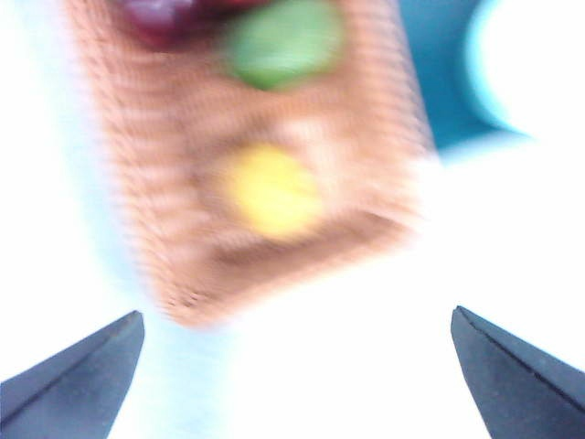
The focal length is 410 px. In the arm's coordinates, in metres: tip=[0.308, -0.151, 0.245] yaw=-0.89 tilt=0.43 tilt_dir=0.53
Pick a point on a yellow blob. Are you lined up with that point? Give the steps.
Yellow blob: pixel (271, 205)
Where the gripper would land: (285, 279)
Error right in the image ≈ -0.010 m
Error up in the image ≈ 0.052 m
Image right, in the arm's axes = (cos(yaw), sin(yaw)) = (cos(-0.89), sin(-0.89)) = (0.629, -0.777)
Image up, in the arm's axes = (-sin(yaw), cos(yaw)) = (0.777, 0.629)
Move = error right · image right + error up · image up = -0.010 · (0.629, -0.777) + 0.052 · (0.777, 0.629) = (0.034, 0.040) m
Target = tip + move = (0.308, -0.151) + (0.034, 0.040) = (0.342, -0.111) m
Length of the move = √(0.034² + 0.040²) = 0.052 m
Lined up (within 0.02 m)? 0.052 ≥ 0.02, so no
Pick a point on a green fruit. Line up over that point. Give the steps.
Green fruit: pixel (285, 41)
Where the gripper would land: (285, 279)
Error right in the image ≈ 0.000 m
Error up in the image ≈ 0.162 m
Image right, in the arm's axes = (cos(yaw), sin(yaw)) = (cos(-0.89), sin(-0.89)) = (0.629, -0.777)
Image up, in the arm's axes = (-sin(yaw), cos(yaw)) = (0.777, 0.629)
Move = error right · image right + error up · image up = 0.000 · (0.629, -0.777) + 0.162 · (0.777, 0.629) = (0.126, 0.102) m
Target = tip + move = (0.308, -0.151) + (0.126, 0.102) = (0.434, -0.049) m
Length of the move = √(0.126² + 0.102²) = 0.162 m
Already lined up (within 0.02 m)? 0.162 ≥ 0.02, so no
